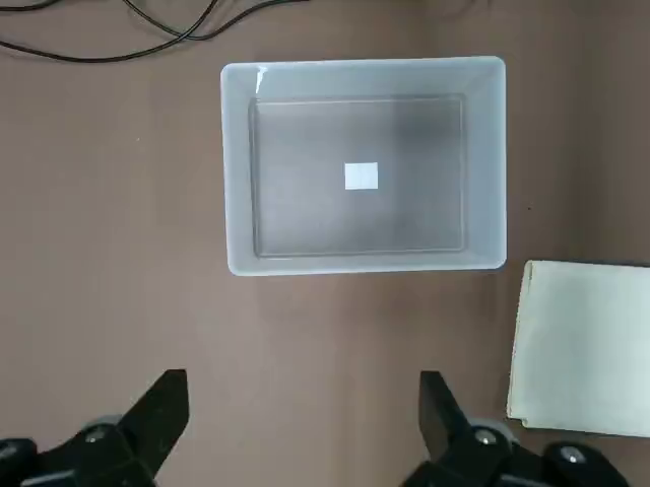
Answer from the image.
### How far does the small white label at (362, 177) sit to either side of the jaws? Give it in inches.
About 2.0 in to the right, I think.

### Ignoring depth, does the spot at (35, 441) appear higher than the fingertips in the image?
No.

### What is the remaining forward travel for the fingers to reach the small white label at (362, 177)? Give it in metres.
Around 0.412 m forward.

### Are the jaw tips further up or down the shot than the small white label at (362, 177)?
In the shot, the jaw tips appear further down.

